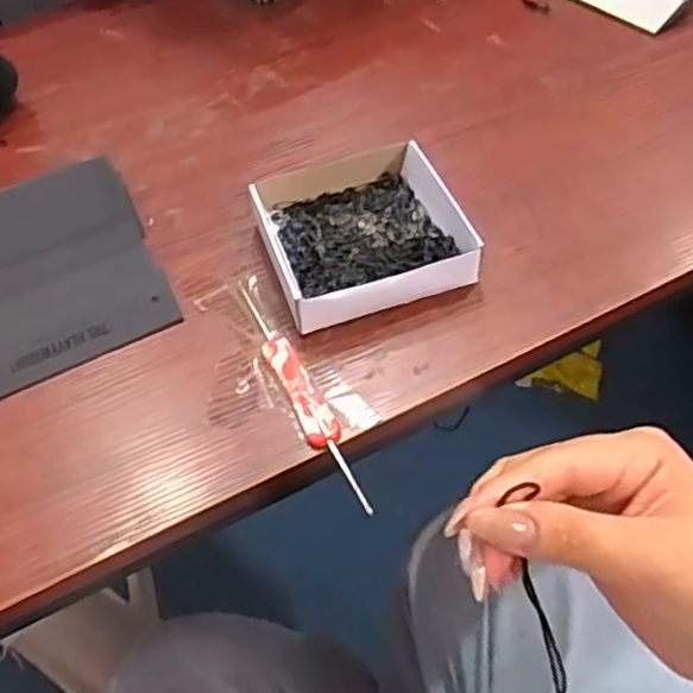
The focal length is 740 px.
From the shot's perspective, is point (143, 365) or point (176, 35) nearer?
point (143, 365)

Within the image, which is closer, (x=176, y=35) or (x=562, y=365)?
(x=176, y=35)

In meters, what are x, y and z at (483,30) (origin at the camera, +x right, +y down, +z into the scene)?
(0.107, -0.249, 0.564)

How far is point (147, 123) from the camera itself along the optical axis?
520 millimetres

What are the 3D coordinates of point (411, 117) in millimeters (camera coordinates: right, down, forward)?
(46, -164, 515)

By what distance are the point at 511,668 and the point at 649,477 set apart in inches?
12.20

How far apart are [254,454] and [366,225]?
0.514ft

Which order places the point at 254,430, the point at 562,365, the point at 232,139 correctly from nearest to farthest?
the point at 254,430, the point at 232,139, the point at 562,365

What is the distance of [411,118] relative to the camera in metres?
0.514

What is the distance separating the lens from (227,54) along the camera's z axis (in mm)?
572

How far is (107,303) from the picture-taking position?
40.2cm

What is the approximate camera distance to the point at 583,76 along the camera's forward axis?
0.520 m

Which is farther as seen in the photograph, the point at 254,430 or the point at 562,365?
the point at 562,365

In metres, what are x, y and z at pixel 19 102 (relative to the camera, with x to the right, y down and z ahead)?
(-0.252, -0.188, 0.539)

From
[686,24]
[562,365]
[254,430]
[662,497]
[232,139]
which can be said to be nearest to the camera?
[662,497]

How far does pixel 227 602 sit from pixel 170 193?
66.9 centimetres

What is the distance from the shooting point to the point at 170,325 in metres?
0.402

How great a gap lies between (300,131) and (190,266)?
0.447ft

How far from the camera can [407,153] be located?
444 millimetres

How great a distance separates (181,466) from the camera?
1.169 ft

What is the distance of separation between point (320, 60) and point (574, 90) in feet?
0.625

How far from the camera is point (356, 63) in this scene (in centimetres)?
55.4

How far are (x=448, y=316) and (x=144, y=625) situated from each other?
64.9 cm
